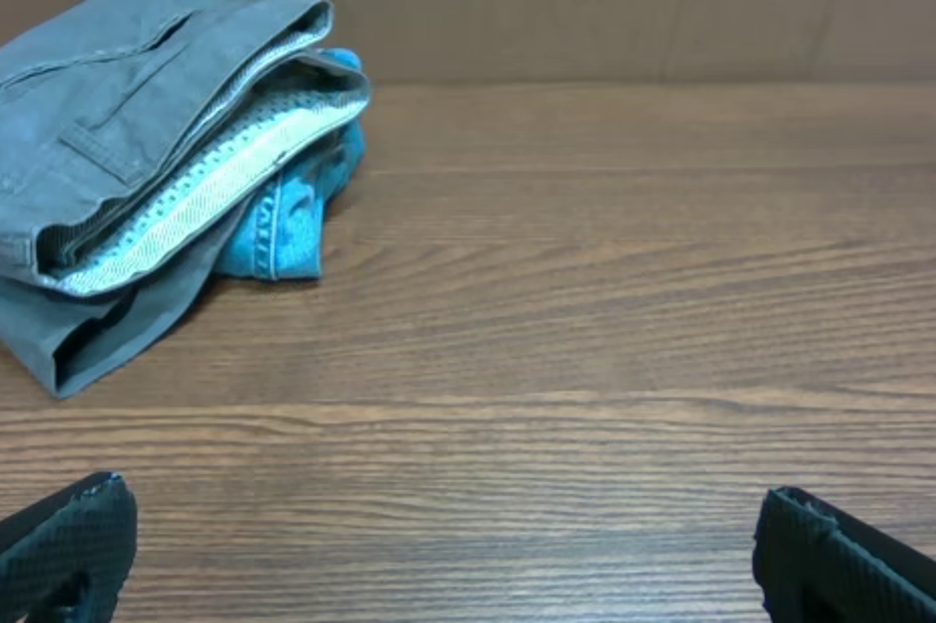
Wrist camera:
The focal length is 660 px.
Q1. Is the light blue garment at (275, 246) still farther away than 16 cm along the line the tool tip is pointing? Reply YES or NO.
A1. YES.

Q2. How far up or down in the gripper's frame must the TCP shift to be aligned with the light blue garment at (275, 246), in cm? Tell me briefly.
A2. It's 7.0 cm down.

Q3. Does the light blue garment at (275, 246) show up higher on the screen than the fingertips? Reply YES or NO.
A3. YES.

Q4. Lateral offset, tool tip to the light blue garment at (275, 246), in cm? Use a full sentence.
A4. The left/right gap between the gripper fingers and the light blue garment at (275, 246) measures 9.7 cm left.

